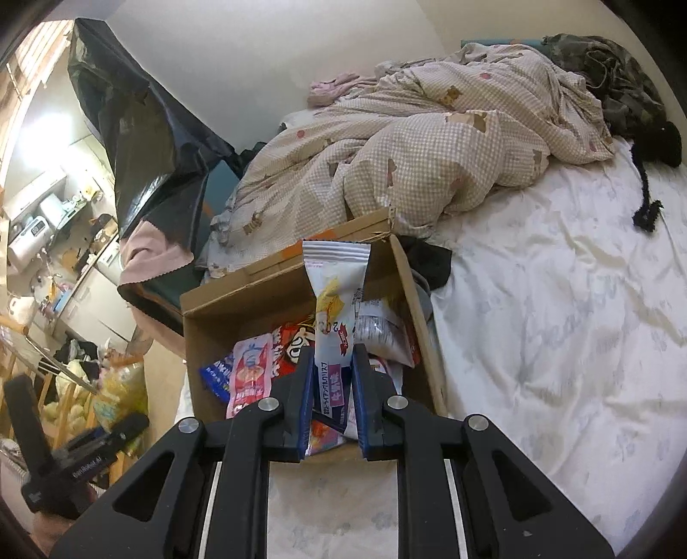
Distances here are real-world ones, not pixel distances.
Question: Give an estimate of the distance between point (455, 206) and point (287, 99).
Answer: 138.6 cm

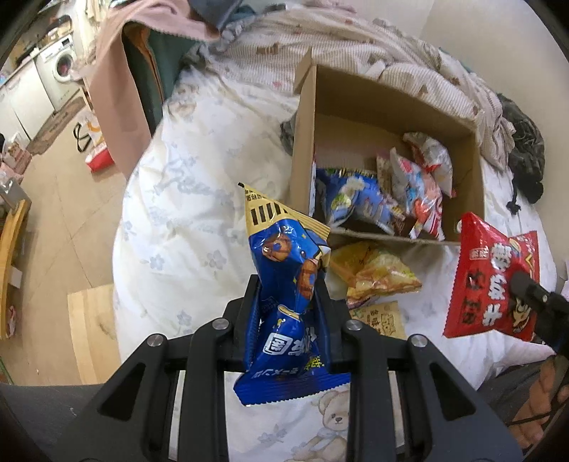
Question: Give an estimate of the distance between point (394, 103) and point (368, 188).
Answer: 13.4 cm

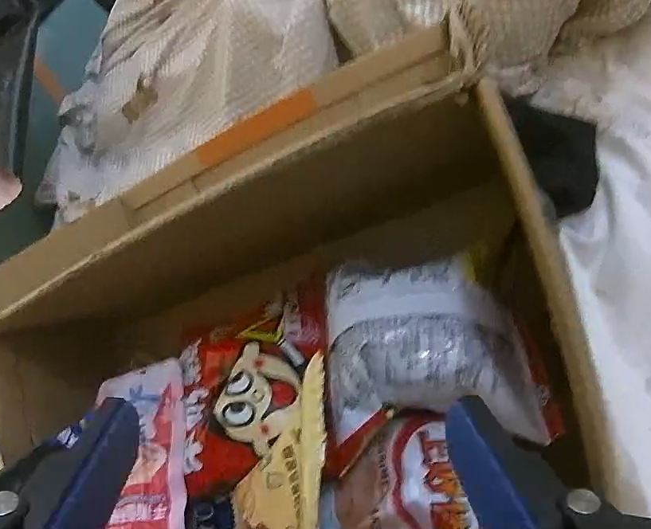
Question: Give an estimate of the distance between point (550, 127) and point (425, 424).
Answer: 19.2 cm

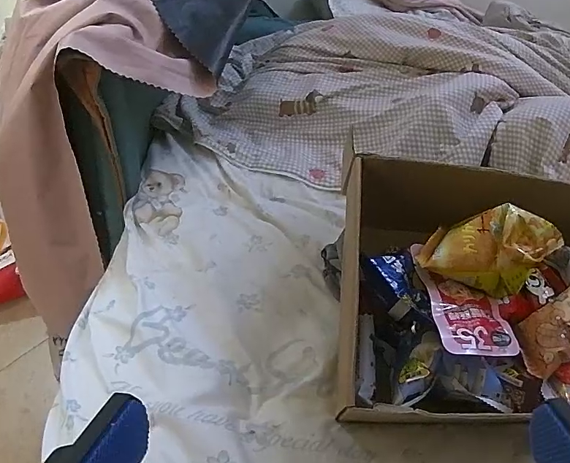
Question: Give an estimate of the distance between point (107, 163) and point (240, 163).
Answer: 18.8 cm

